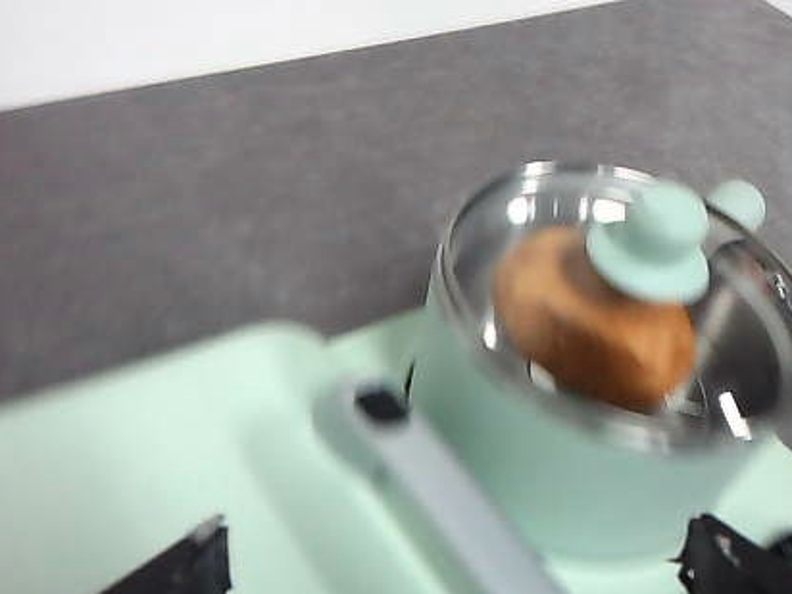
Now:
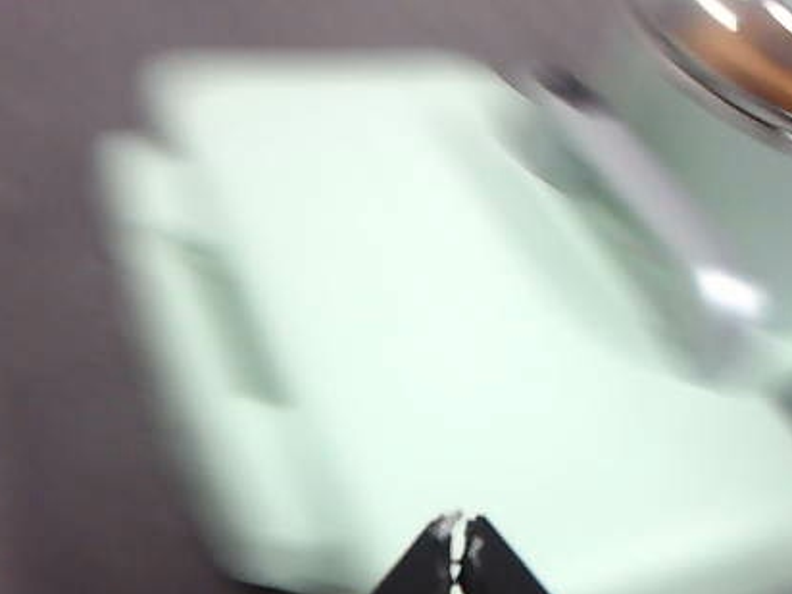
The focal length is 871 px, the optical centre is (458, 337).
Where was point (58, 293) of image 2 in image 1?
out of view
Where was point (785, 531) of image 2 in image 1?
out of view
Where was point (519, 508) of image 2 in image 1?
out of view
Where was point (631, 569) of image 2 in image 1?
out of view
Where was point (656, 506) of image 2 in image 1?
out of view
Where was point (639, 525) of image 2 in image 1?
out of view
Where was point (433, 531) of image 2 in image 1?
on the gripper
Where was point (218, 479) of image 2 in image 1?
out of view
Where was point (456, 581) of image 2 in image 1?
on the gripper
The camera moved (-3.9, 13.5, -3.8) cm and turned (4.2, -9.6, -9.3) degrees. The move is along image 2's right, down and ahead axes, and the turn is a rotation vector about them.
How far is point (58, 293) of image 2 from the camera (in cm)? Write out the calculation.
In image 1: out of view, so can't triangulate
Depth: about 38.9 cm
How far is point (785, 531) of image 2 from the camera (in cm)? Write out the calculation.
In image 1: out of view, so can't triangulate
Depth: about 26.8 cm
